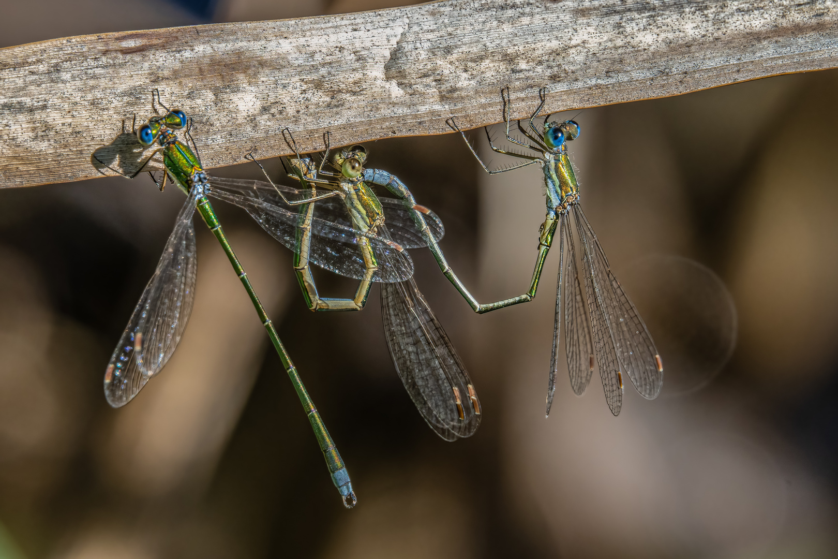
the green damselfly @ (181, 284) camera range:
1.7 inches.
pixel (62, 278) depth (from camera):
2.0 inches.
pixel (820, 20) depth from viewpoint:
1.7 inches.
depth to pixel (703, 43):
1.7 inches.
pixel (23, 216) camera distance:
1.9 inches.
